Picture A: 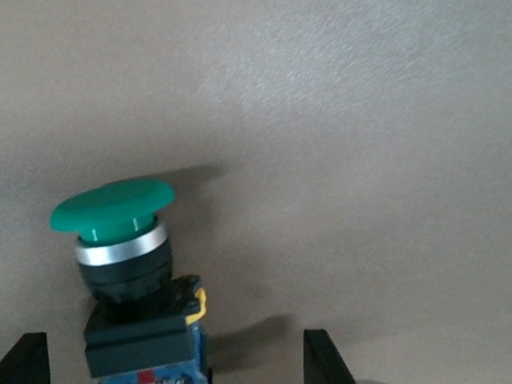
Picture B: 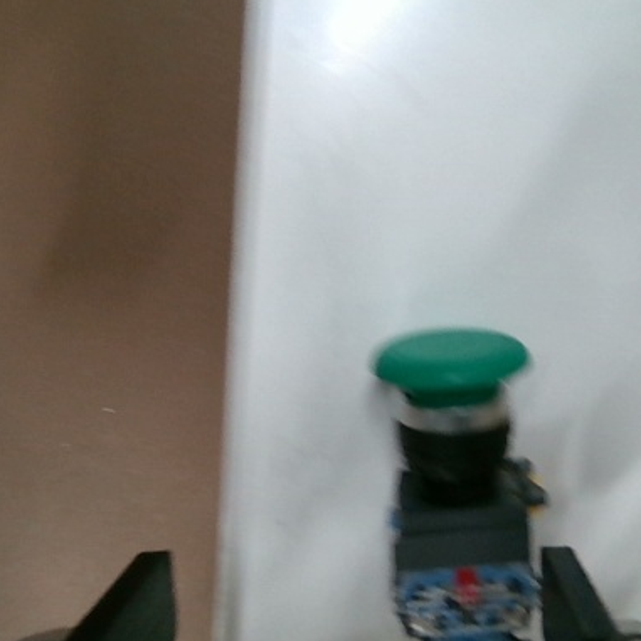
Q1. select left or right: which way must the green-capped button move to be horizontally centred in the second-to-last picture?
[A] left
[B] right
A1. B

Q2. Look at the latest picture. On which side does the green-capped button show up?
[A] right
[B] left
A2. A

